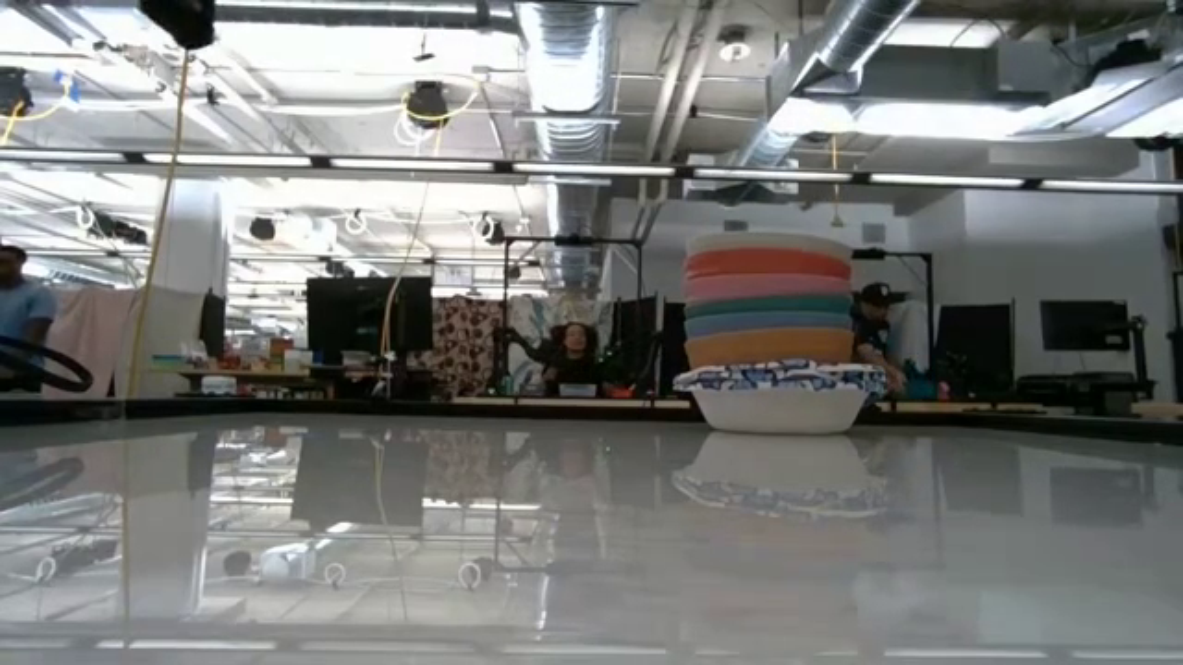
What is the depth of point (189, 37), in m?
0.44
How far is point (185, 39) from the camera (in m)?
0.44
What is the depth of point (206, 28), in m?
0.45
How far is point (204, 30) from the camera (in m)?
0.44
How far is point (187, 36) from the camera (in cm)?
43.6
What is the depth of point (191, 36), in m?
0.44
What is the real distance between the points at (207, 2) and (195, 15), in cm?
1.4
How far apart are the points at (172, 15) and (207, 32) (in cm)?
2.5
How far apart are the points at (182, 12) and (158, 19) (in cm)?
1.8
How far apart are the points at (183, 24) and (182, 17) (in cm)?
0.6
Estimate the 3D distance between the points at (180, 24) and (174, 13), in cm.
0.9
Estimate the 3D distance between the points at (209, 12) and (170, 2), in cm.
3.7
